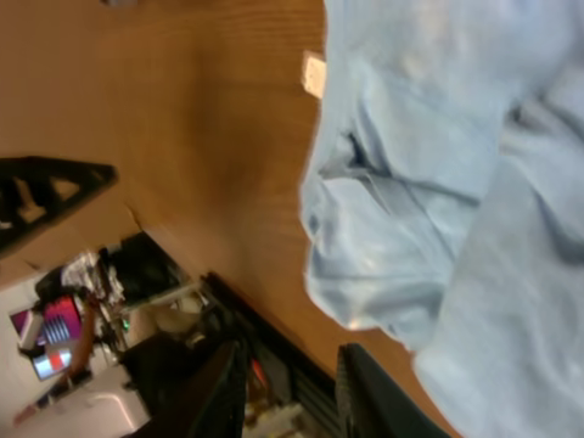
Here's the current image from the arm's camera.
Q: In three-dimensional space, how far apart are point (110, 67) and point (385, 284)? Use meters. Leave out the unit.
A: 0.728
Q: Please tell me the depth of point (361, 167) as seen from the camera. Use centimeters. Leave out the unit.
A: 24.8
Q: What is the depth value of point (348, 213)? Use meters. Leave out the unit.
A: 0.290
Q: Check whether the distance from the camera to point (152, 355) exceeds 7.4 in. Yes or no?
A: Yes
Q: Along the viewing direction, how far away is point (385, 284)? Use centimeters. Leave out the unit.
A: 28.0
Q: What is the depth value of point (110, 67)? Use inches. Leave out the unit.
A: 30.1
